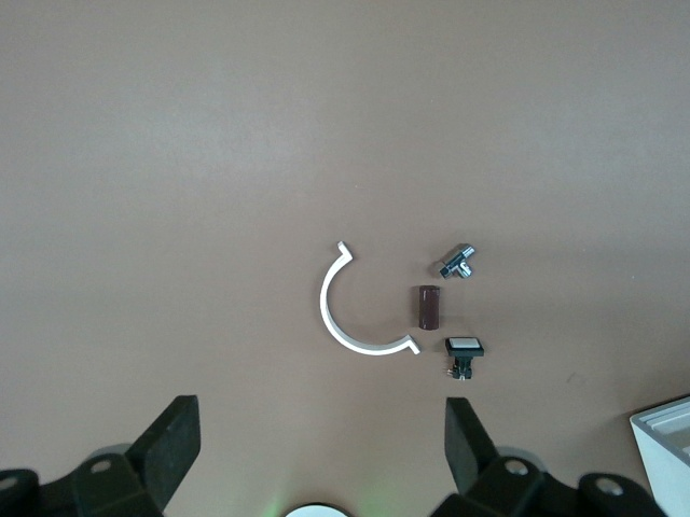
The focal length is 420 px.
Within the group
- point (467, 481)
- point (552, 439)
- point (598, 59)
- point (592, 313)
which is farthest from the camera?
point (552, 439)

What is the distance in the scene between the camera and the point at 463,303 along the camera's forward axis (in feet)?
2.049

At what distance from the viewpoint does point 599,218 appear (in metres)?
0.595

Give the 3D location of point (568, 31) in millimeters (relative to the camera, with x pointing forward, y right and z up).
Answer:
(552, 294, 309)

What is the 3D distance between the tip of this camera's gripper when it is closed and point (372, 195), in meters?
0.466

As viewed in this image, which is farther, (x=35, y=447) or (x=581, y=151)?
(x=35, y=447)

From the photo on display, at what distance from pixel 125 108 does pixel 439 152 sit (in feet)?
1.474

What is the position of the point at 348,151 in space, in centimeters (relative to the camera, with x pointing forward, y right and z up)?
(59.0, 0.0, 15.8)

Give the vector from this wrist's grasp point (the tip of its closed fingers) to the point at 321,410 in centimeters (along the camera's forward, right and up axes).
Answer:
(50.0, -3.2, -17.3)

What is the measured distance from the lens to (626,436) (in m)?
0.656

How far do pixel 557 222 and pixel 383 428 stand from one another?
0.411 m

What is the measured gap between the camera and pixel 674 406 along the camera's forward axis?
628 mm

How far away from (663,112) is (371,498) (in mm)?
725

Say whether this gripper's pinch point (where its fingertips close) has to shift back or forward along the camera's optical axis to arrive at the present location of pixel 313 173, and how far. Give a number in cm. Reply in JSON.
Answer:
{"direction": "forward", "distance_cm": 43.3}

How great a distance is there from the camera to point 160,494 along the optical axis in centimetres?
12.4

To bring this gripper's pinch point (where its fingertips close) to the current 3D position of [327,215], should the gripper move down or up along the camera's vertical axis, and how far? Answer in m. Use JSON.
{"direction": "up", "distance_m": 0.131}

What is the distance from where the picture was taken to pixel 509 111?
573 millimetres

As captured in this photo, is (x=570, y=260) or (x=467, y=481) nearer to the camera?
(x=467, y=481)

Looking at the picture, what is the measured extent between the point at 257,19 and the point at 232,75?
0.265 feet

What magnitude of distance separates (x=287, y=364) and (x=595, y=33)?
637 mm

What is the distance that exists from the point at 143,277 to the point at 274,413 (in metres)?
0.294

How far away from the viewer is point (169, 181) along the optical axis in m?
0.606

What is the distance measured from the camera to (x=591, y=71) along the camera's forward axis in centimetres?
56.0

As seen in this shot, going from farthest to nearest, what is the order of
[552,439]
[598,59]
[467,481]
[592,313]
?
[552,439]
[592,313]
[598,59]
[467,481]

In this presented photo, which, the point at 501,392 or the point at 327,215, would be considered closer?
the point at 327,215

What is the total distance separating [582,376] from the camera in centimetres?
64.0

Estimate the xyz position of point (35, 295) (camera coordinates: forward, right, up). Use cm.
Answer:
(64.5, -48.9, -5.1)
